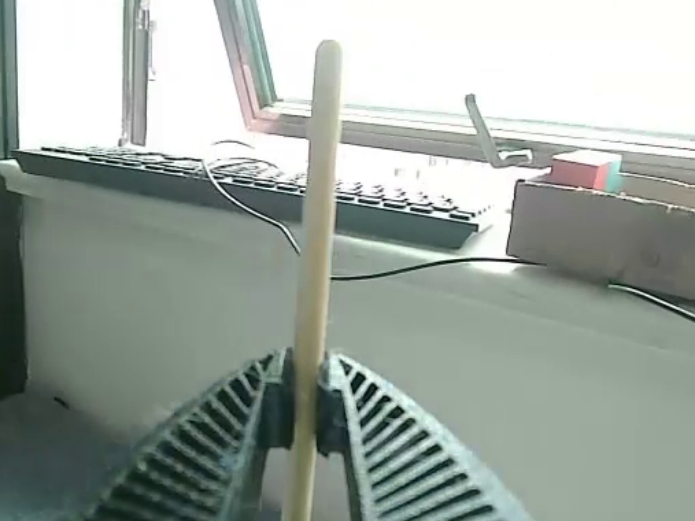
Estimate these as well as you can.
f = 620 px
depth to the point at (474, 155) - 0.78 meters
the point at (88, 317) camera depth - 0.66 meters
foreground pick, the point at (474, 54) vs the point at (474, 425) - the point at (474, 425)
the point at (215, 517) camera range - 0.08 meters
